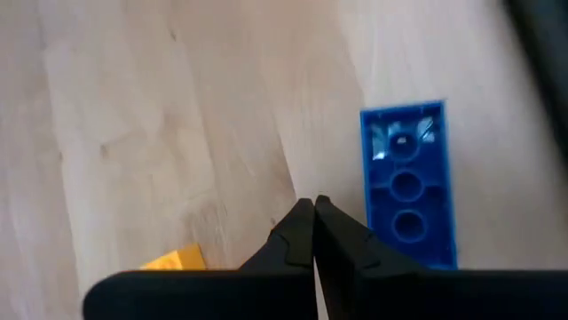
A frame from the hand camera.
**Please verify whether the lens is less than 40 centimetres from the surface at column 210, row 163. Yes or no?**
yes

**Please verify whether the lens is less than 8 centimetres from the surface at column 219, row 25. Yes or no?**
no

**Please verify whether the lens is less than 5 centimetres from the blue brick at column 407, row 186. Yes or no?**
no

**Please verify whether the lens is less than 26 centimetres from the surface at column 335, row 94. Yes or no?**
yes

